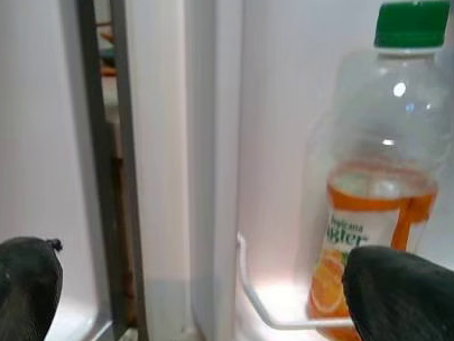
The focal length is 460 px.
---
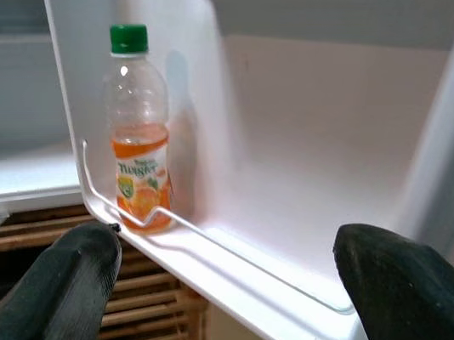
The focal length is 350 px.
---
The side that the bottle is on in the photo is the left.
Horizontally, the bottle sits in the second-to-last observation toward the right.
